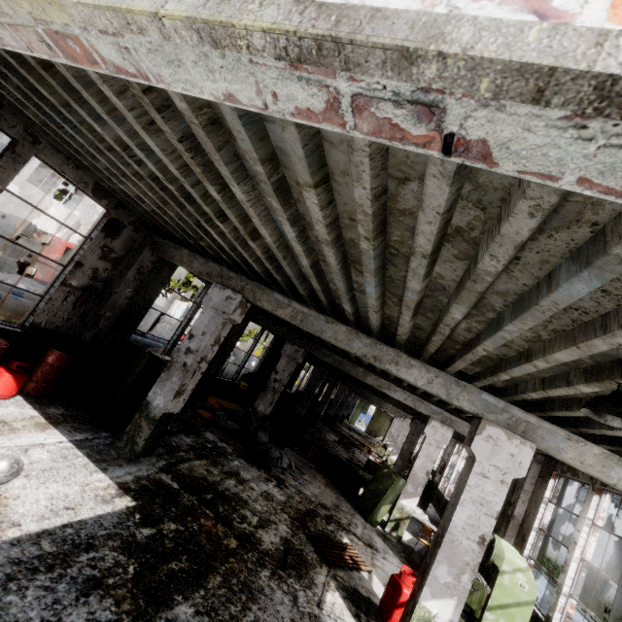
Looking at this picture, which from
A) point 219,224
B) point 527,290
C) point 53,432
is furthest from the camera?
point 53,432

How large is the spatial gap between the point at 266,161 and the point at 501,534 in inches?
486

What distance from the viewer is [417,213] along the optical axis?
8.17 feet

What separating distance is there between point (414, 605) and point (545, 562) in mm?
24134

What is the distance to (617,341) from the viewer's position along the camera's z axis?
239 centimetres

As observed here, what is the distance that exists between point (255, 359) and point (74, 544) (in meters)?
30.7

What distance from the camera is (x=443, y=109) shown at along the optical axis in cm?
81

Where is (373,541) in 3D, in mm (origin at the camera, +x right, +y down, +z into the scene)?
(1768, 6512, 8773)

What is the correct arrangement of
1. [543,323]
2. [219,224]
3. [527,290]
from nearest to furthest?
[527,290] → [543,323] → [219,224]

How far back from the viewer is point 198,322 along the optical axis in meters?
6.93

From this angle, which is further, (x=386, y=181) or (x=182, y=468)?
(x=182, y=468)

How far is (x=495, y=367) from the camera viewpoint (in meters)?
4.74

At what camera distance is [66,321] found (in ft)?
23.8

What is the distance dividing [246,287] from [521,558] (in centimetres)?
870

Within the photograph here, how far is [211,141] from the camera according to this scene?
2.79 m

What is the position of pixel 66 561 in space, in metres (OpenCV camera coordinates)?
(-2.78, 2.84, 3.54)

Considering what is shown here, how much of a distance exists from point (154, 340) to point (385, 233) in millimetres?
13939

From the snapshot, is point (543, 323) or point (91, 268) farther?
point (91, 268)

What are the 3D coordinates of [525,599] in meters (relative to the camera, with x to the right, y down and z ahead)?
(4.63, 6.23, 6.72)

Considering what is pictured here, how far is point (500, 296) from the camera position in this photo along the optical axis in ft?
9.79

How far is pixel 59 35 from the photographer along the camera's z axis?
4.54ft

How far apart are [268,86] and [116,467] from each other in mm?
6784

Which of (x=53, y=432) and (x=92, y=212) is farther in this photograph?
(x=92, y=212)
